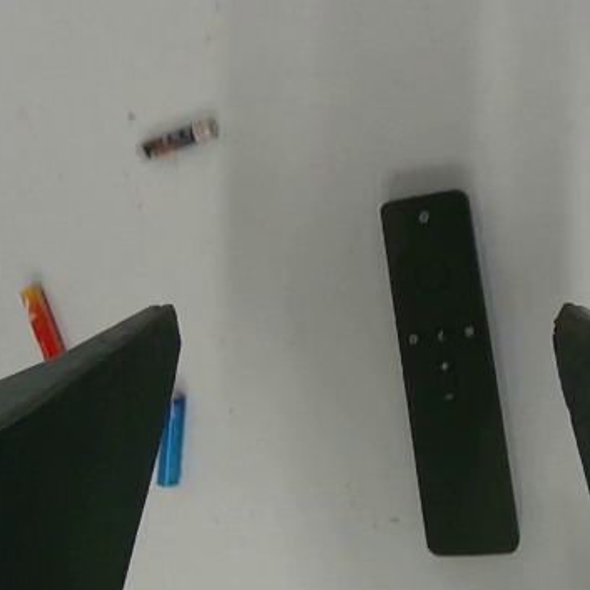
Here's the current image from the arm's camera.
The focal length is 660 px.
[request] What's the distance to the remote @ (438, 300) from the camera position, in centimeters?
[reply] 27.1 cm
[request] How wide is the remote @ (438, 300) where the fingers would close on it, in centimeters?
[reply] 3.8 cm
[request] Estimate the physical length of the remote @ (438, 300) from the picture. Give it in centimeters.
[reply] 14.7 cm
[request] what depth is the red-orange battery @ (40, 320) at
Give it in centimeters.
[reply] 33.9 cm
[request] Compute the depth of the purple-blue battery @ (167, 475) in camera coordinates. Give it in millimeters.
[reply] 312 mm
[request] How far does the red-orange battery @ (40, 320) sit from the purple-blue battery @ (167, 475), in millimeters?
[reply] 107 mm
